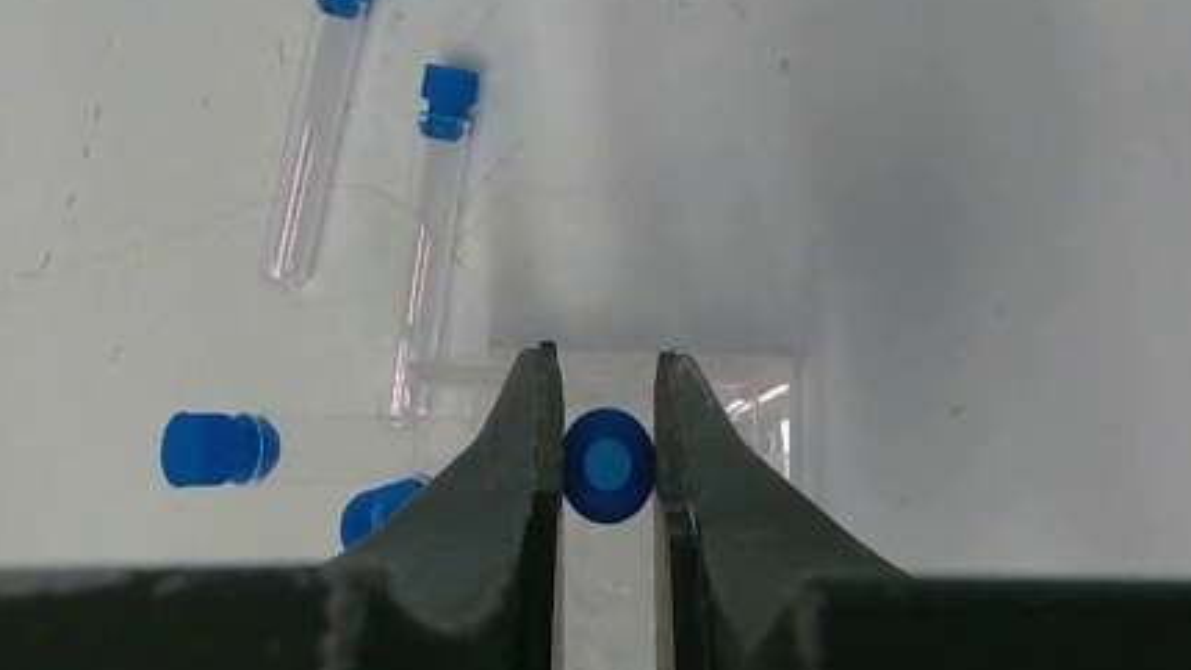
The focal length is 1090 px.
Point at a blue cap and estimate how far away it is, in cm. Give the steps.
Location: (209, 447)
Edges: (220, 413), (220, 483)
Span in the image = 483 - 413 = 70 px
True span: about 1.2 cm
Depth = focal length * true span / span in the image = 1090 * 1.2 / 70 = 18.7 cm
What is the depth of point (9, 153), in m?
0.315
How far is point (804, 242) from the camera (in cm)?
22.7
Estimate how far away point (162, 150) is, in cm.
29.3
